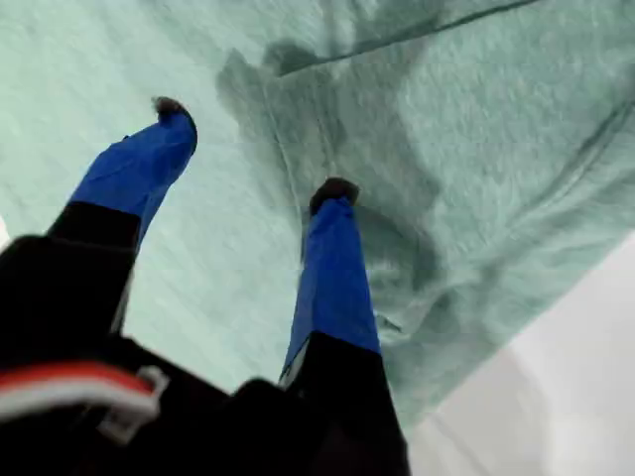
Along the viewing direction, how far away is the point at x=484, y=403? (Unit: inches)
It's about 8.5 inches away.
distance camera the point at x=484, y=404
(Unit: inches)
I'd say 8.5 inches.
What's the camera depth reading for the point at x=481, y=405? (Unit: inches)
I'd estimate 8.5 inches.
